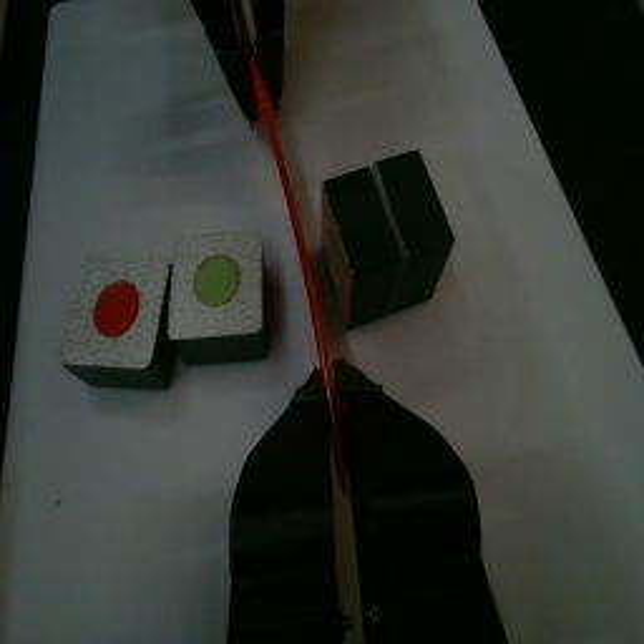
Which has the larger distance to the camera, the spot at pixel (594, 179) or the spot at pixel (167, 529)?
Answer:
spot at pixel (594, 179)
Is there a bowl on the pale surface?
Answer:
No, there is no bowl on the pale surface.
Depth reading at the double block seen at (386, 232) (inches)? Number only.
Answer:
5.0
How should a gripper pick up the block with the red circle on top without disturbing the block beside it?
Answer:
Grip it by the two opposite sides that don't face its neighbour, then lift it straight up.
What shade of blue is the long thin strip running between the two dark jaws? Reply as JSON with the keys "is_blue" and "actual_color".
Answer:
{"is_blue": false, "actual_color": "red"}
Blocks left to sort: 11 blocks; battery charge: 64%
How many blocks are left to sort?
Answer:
11 blocks
Need to know the nearer one: the spot at pixel (235, 56) or the spot at pixel (491, 559).
Answer:
spot at pixel (491, 559)
Give the 3D distance separating the double block seen at (386, 232) and the spot at pixel (167, 529). (in inches) Number only.
Answer:
4.2
